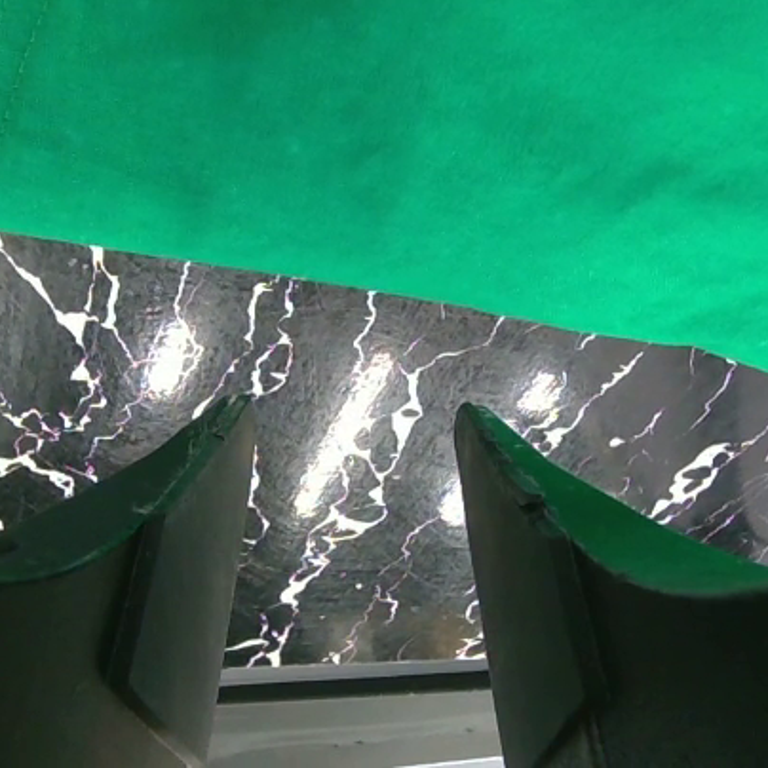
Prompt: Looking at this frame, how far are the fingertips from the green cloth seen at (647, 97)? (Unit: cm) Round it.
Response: 10 centimeters

